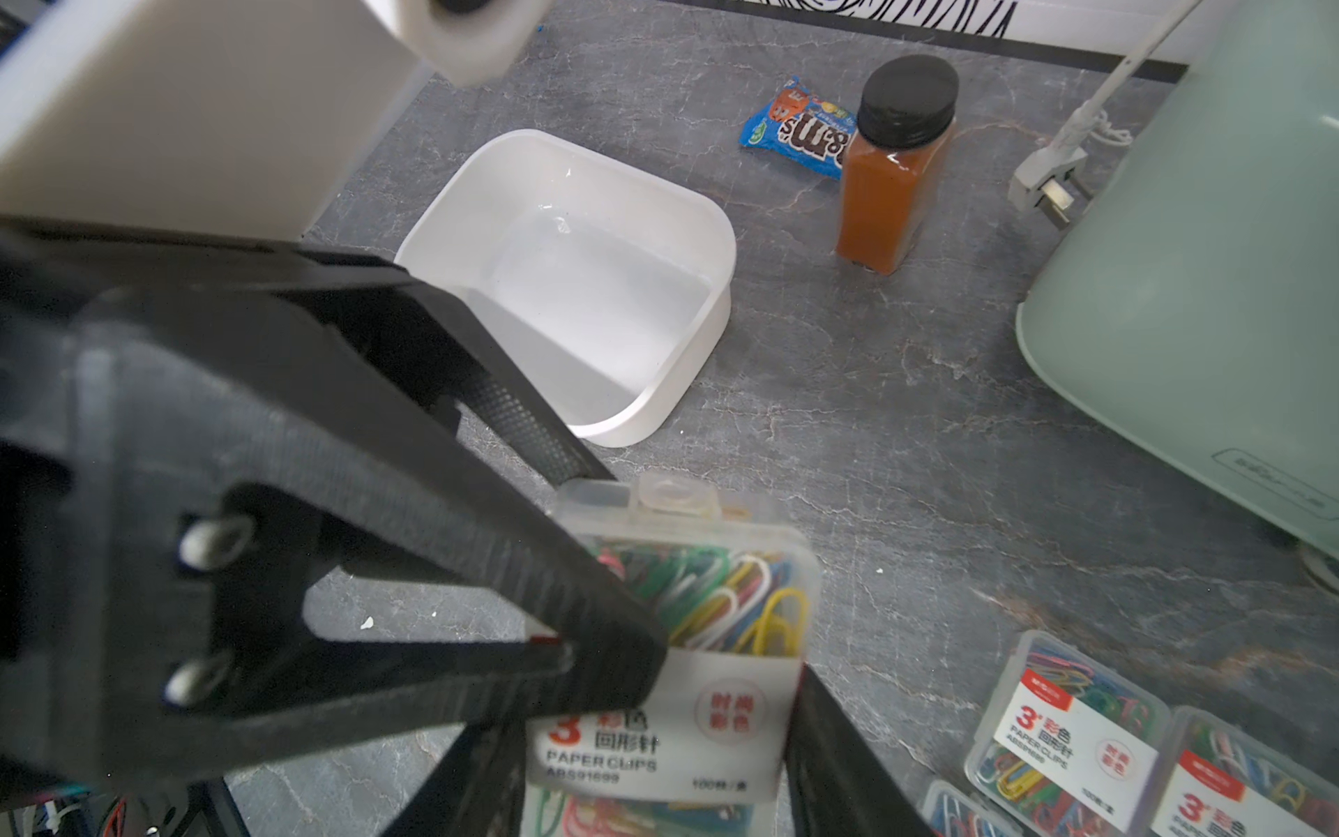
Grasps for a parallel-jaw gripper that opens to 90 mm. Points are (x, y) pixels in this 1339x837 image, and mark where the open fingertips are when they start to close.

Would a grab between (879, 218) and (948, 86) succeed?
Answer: Yes

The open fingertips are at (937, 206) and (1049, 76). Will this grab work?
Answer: No

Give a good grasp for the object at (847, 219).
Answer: [[842, 128], [959, 169]]

